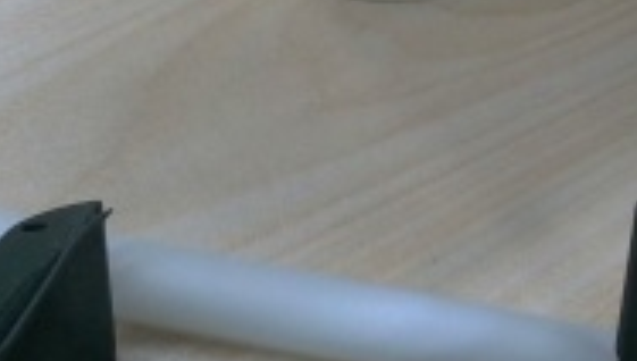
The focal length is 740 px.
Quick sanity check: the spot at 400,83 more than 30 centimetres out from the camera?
Nope.
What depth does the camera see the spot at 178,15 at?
14.2 centimetres.
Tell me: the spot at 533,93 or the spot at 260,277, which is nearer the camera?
The spot at 260,277.
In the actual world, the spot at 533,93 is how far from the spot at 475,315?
5.2 centimetres.
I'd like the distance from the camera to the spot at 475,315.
11.3 centimetres.
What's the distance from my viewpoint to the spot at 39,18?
13.8 centimetres.
